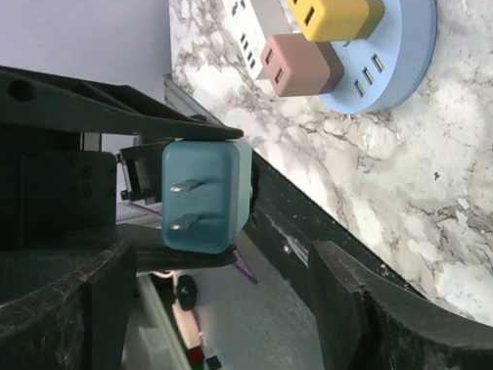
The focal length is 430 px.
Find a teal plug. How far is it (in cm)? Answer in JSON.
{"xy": [207, 166], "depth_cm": 15.2}
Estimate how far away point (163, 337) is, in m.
2.57
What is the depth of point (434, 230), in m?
0.29
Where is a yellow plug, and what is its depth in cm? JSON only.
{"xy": [336, 7], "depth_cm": 24.1}
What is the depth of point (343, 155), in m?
0.36
